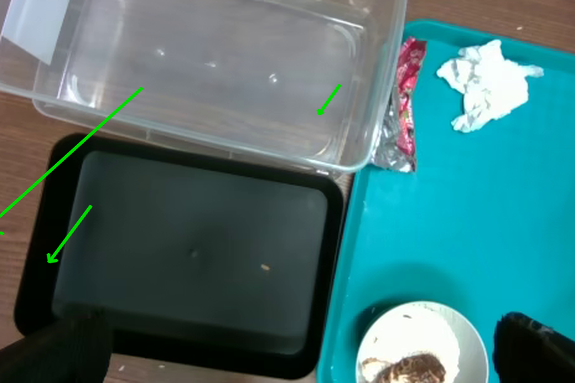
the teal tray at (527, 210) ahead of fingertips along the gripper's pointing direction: 29.9 centimetres
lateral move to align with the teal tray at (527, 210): 23.5 centimetres to the right
